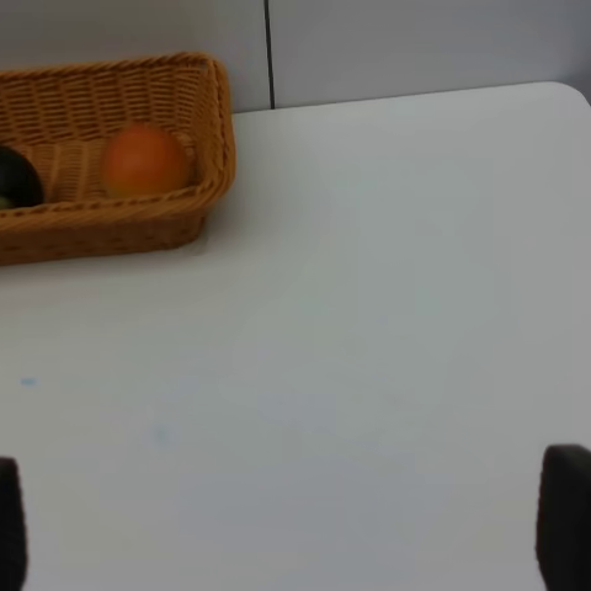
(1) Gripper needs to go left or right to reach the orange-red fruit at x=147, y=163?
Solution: Relative to the gripper, the orange-red fruit at x=147, y=163 is on the left.
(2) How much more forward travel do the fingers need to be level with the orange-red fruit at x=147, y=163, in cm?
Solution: Only counting the approach direction, the orange-red fruit at x=147, y=163 is forward of the fingertip plane by 44.0 cm.
